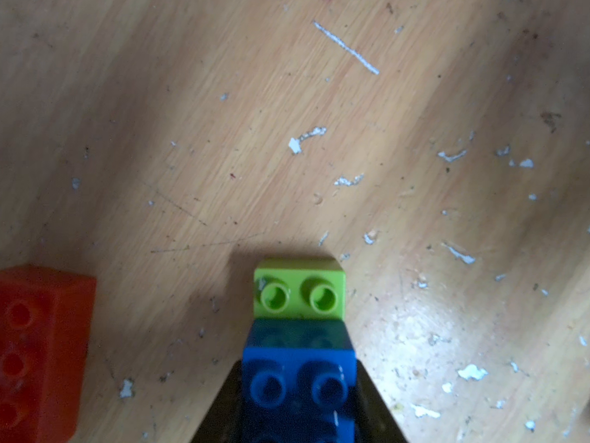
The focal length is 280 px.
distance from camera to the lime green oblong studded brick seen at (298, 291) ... 92 millimetres.
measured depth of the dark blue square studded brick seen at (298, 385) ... 75 millimetres.
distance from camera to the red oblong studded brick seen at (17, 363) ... 92 millimetres.
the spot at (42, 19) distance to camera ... 103 millimetres.
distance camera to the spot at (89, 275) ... 109 millimetres.
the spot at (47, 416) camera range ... 96 millimetres.
